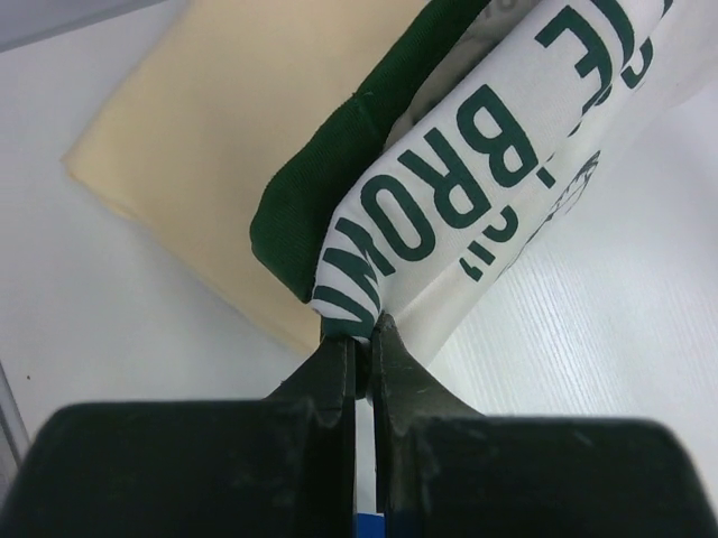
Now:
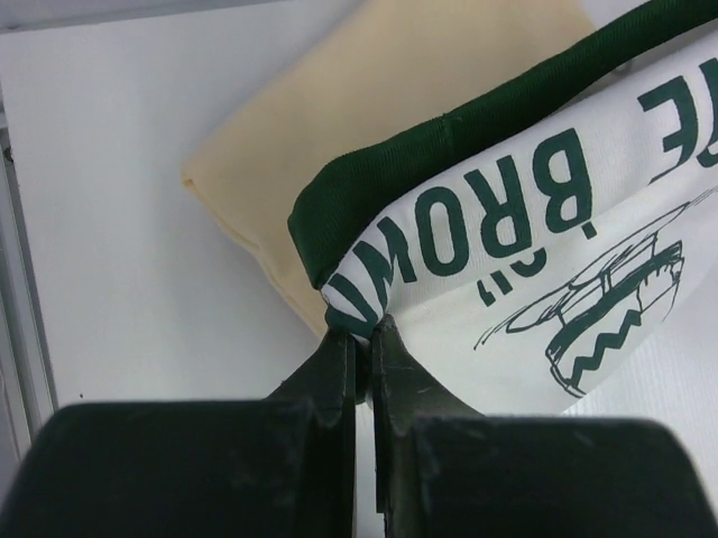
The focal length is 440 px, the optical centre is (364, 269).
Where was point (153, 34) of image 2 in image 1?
[34, 59]
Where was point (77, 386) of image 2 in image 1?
[24, 370]
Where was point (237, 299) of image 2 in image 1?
[147, 273]
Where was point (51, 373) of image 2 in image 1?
[0, 365]
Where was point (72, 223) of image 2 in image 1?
out of view
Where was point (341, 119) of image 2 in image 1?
[189, 98]
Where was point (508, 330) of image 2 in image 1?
moved
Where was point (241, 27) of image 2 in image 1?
[110, 40]
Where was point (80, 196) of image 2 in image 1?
out of view
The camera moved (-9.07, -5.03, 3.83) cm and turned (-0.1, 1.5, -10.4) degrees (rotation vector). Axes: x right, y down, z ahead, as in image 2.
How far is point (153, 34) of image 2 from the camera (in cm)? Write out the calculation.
Same point in image 1: (34, 59)
Lens distortion: small
With the camera's turn undone = (34, 59) rotated by (0.1, -1.5, 10.4) degrees = (60, -4)
Shift in x = 60 - 153 = -93 px
Pixels from centre = 60 - 364 = -304 px
Depth = (focal length * move right - pixels from centre * move ahead) / shift = (440 * (-9.07) - (-304) * 3.83) / (-93) = (-3990.8 - (-1164.32)) / (-93) = -2826.48 / (-93) = 30.4 cm
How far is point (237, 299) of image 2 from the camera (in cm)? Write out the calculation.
Same point in image 1: (147, 273)
Lens distortion: small
With the camera's turn undone = (147, 273) rotated by (0.1, -1.5, 10.4) degrees = (136, 231)
Shift in x = 136 - 237 = -101 px
Pixels from centre = 136 - 364 = -228 px
Depth = (focal length * move right - pixels from centre * move ahead) / shift = (440 * (-9.07) - (-228) * 3.83) / (-101) = (-3990.8 - (-873.24)) / (-101) = -3117.56 / (-101) = 30.9 cm
